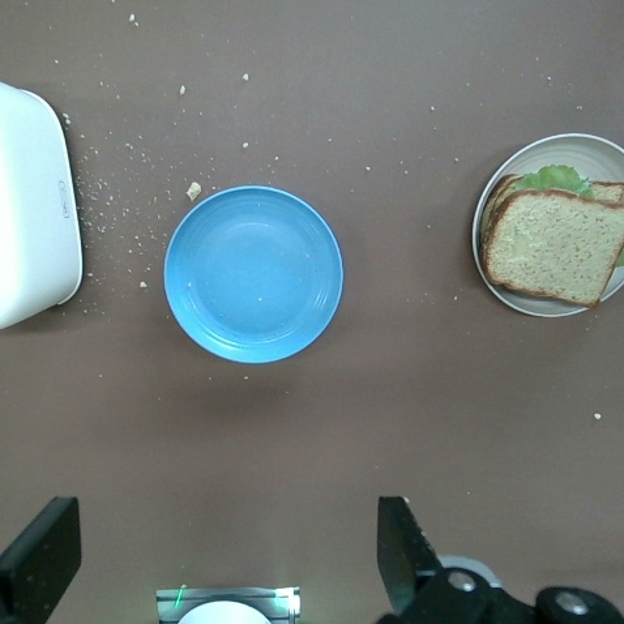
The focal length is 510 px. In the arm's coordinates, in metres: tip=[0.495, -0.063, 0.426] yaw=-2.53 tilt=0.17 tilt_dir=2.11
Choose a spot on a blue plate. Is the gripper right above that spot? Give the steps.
Blue plate: at (253, 261)
Where the gripper would land: (258, 274)
Offset right in the image: about -0.005 m
Offset up in the image: about 0.015 m
Image right, in the arm's axes = (cos(yaw), sin(yaw)) = (cos(-2.53), sin(-2.53)) = (-0.819, -0.574)
Image up, in the arm's axes = (-sin(yaw), cos(yaw)) = (0.574, -0.819)
Move = offset right * image right + offset up * image up = -0.005 * (-0.819, -0.574) + 0.015 * (0.574, -0.819) = (0.013, -0.009) m
New position = tip + move = (0.495, -0.063) + (0.013, -0.009) = (0.508, -0.072) m
Distance to move = sqrt(0.013^2 + (-0.009)^2) = 0.016 m
Lined up (within 0.02 m)? 0.016 < 0.02, so yes
